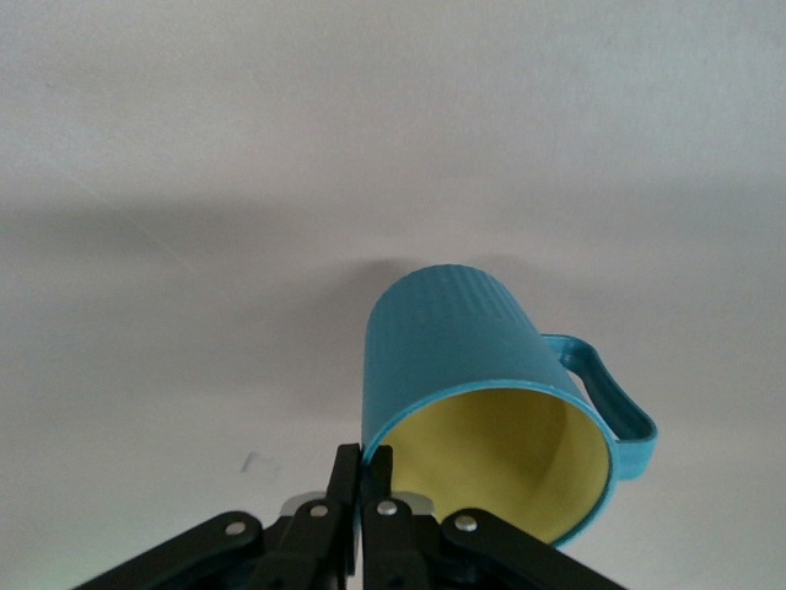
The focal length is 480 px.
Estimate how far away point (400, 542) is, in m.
0.101
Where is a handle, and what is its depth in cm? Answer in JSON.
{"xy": [634, 429], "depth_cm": 17.1}
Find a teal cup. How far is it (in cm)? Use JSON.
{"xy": [482, 412], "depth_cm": 21.8}
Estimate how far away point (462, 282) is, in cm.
20.1
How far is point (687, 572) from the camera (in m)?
0.341
